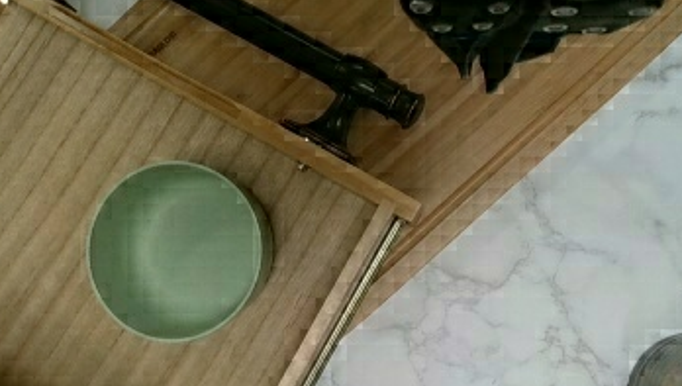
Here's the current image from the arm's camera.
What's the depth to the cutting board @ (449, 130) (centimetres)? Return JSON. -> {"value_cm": 43.6}
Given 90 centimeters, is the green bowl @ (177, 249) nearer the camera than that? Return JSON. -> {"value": true}
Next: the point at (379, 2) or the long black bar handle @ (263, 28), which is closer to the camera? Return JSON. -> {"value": "long black bar handle @ (263, 28)"}
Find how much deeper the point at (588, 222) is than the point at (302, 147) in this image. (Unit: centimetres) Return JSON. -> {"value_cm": 9.1}
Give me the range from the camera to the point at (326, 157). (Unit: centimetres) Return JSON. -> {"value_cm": 34.2}
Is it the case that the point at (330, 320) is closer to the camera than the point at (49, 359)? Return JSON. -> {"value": true}
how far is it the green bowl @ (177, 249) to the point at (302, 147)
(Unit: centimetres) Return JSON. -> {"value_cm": 14.8}
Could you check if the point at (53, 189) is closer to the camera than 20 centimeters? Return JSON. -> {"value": false}
